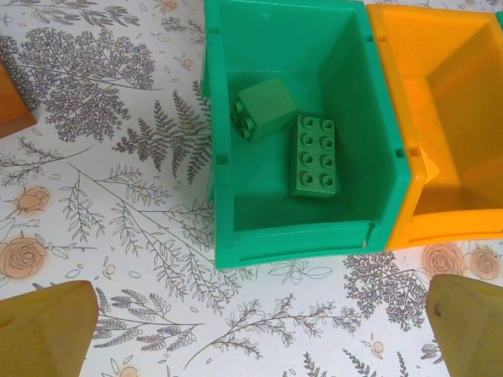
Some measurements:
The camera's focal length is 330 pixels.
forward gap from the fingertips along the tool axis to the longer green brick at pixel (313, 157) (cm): 17
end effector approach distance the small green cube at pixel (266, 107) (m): 0.18
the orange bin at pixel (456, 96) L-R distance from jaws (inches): right 7
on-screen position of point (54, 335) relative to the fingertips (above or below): below
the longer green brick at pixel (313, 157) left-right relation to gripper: right
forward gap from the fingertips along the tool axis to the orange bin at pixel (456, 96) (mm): 240
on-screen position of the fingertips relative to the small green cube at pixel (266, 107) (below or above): below
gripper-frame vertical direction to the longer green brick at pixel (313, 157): down
